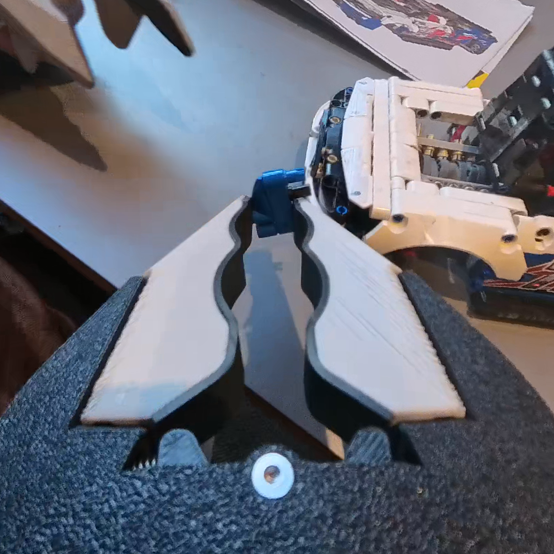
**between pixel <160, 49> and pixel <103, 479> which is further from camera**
pixel <160, 49>

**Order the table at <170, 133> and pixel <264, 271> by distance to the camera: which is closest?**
pixel <264, 271>

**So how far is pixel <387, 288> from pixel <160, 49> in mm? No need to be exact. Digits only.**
290

